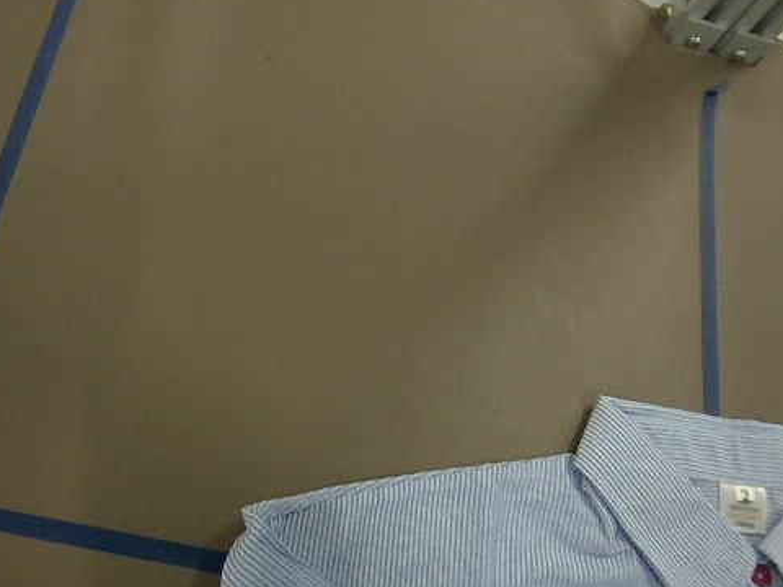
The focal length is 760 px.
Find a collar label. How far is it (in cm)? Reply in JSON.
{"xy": [744, 504], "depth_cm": 39.7}
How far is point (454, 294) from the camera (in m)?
0.411
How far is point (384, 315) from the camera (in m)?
0.400
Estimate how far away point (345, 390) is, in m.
0.383
